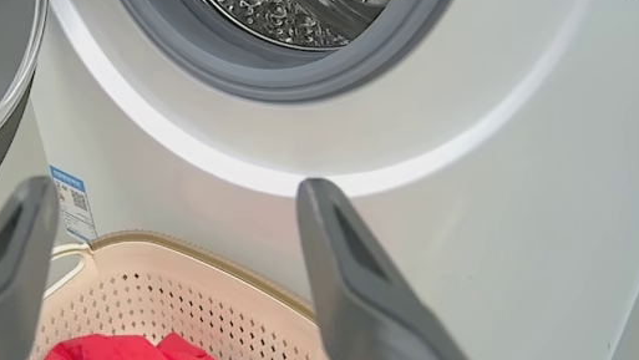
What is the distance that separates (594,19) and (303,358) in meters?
0.336

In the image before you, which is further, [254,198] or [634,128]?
[254,198]

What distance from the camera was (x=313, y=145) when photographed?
50.6cm

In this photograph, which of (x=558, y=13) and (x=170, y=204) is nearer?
(x=558, y=13)

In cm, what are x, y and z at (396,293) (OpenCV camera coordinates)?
(1.0, 1.6, 9.0)

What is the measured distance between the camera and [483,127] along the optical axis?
42.2 centimetres

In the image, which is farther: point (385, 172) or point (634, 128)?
point (385, 172)

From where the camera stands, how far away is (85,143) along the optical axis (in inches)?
24.63

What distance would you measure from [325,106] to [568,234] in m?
0.181

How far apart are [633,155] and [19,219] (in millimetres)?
361

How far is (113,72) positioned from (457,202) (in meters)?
0.325

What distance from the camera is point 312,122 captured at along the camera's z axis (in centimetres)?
49.7

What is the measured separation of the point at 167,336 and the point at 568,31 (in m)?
0.434

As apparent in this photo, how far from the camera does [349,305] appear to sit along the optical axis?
0.091 metres

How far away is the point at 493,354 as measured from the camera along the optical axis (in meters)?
0.501

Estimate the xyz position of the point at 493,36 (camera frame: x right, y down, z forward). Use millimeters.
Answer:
(99, -85, 403)

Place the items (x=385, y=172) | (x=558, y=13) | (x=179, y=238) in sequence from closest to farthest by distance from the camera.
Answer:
(x=558, y=13) → (x=385, y=172) → (x=179, y=238)

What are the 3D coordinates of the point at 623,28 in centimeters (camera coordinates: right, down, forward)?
(14.7, -7.6, 35.4)

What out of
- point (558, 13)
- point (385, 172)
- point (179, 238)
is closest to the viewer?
point (558, 13)

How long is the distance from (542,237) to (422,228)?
76 millimetres

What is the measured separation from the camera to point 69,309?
56.9 cm

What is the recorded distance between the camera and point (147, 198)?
611 millimetres

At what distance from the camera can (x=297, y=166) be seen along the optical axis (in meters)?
0.519
